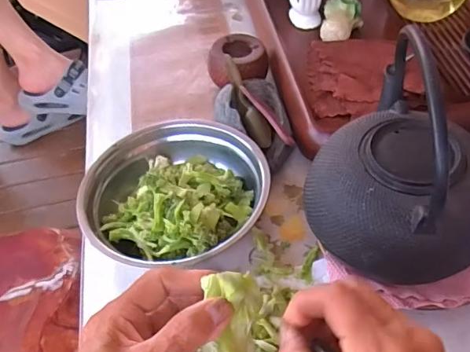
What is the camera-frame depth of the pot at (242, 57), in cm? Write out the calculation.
Edges: (207, 61), (268, 61)
True size parallel to the image plane ≈ 8.3 cm
Apparent size = 268 − 207 = 61 px
Focal length ≈ 450 px
Distance = focal length × true size ÷ apparent size = 450 × 8.3 ÷ 61 = 61.2 cm
